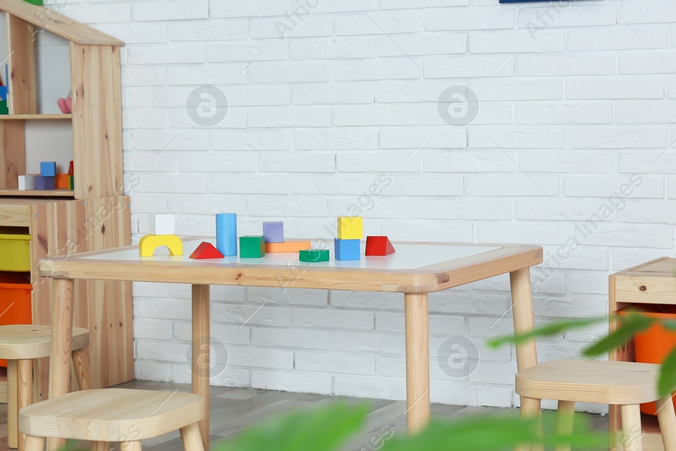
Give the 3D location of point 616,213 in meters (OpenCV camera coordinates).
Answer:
(0.86, -0.04, 3.19)

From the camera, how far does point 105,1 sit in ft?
12.8

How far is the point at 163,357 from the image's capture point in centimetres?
390

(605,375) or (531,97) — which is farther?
(531,97)

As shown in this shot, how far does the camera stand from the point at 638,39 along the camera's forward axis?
3113 millimetres

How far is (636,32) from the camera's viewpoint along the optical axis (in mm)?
3115

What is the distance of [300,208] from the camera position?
362 centimetres

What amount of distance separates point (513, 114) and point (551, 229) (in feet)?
1.26

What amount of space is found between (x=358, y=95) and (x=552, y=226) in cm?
78

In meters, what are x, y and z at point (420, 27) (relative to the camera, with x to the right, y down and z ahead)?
(0.27, -0.64, 3.40)

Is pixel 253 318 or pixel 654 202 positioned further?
pixel 253 318

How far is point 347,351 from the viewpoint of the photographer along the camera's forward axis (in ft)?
11.8

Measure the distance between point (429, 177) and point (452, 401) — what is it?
2.45ft

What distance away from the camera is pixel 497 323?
334cm

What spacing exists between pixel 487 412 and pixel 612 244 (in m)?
0.66

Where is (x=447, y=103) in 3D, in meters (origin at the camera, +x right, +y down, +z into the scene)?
(0.35, -0.39, 3.37)

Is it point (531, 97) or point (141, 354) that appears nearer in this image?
point (531, 97)

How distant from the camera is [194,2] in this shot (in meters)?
3.75

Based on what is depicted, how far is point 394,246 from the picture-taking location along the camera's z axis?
2713 millimetres

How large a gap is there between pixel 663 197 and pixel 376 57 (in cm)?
103

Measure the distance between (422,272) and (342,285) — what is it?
18cm

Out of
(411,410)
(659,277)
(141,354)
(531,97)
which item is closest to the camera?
(411,410)

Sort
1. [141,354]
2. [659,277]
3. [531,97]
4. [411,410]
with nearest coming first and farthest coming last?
1. [411,410]
2. [659,277]
3. [531,97]
4. [141,354]
